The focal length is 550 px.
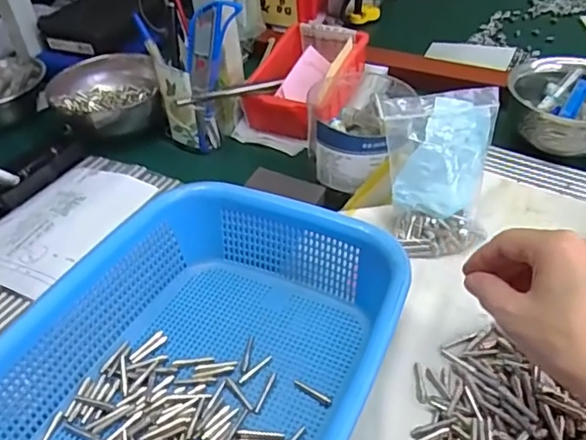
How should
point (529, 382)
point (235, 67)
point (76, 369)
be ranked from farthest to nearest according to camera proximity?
point (235, 67) → point (76, 369) → point (529, 382)

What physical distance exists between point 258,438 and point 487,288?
0.17 meters

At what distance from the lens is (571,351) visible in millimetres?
254

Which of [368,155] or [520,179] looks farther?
[520,179]

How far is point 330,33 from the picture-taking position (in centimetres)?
64.3

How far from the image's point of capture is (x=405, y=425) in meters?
0.35

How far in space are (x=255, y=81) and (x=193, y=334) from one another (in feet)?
0.97

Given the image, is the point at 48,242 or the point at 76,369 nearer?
the point at 76,369

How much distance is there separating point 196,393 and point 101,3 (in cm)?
58.9

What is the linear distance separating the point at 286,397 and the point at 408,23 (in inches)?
28.81

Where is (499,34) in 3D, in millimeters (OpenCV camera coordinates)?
(284, -255, 760)

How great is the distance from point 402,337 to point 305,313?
0.07 metres

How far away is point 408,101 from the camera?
1.384ft

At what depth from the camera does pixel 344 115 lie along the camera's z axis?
0.51 m

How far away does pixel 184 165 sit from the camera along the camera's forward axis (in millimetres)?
627

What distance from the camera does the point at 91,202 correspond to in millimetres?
491

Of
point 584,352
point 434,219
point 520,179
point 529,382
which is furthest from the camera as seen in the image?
point 520,179

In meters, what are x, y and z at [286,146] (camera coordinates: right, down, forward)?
(-0.006, -0.077, 0.588)

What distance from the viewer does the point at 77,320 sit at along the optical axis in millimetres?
372

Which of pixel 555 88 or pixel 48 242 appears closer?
pixel 48 242

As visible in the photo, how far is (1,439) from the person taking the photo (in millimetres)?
331

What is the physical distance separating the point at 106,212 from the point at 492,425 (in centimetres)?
34.2

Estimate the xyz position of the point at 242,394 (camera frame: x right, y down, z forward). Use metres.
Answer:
(-0.033, 0.116, 0.367)
